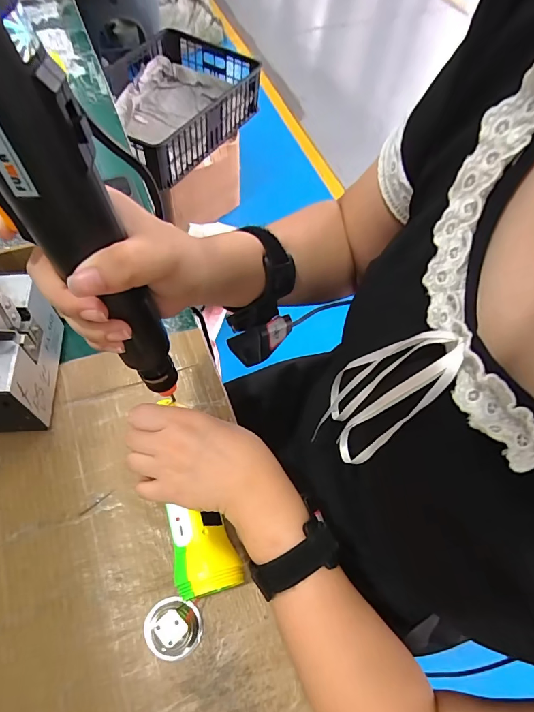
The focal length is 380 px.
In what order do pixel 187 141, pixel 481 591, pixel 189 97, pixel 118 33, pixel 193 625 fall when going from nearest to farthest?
1. pixel 481 591
2. pixel 193 625
3. pixel 187 141
4. pixel 189 97
5. pixel 118 33

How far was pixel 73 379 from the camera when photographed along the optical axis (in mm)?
378

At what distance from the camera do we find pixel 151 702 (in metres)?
0.237

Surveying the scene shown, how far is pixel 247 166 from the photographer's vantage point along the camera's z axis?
158.2 centimetres

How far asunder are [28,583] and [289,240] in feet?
1.178

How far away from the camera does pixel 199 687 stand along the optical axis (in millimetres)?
247

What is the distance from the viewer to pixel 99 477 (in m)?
0.328

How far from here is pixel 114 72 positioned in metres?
1.365

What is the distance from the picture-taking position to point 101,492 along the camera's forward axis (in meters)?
0.321

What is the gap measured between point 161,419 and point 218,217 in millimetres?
1448

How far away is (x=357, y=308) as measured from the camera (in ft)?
0.962

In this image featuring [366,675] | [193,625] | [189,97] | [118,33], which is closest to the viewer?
[366,675]

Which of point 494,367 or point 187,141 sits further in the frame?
point 187,141

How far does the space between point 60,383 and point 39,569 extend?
0.578ft

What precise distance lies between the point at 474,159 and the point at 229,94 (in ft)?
4.259

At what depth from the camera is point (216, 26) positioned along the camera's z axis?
221.5 centimetres

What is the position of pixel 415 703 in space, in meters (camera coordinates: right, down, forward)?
(0.091, 0.217, 0.211)

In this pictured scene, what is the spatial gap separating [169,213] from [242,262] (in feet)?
4.193

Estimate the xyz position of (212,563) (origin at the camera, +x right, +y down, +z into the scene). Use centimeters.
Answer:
(-4.0, 15.4, 25.5)

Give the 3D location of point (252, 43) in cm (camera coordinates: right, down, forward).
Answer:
(-10.4, -160.8, 237.7)

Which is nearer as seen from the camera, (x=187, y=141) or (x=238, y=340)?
(x=238, y=340)

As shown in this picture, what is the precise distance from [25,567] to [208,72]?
5.390ft
